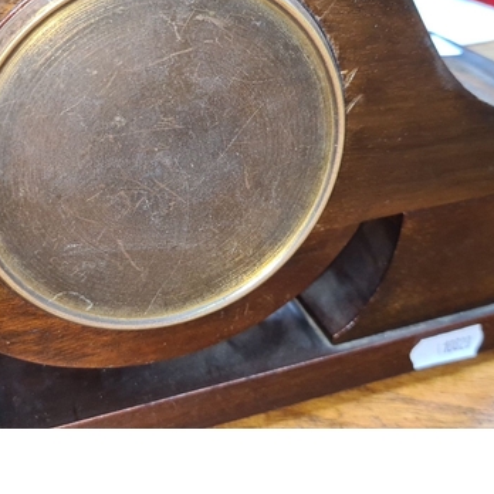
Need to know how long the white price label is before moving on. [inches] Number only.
0.8
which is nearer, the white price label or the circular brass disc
circular brass disc
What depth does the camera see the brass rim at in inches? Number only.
10.1
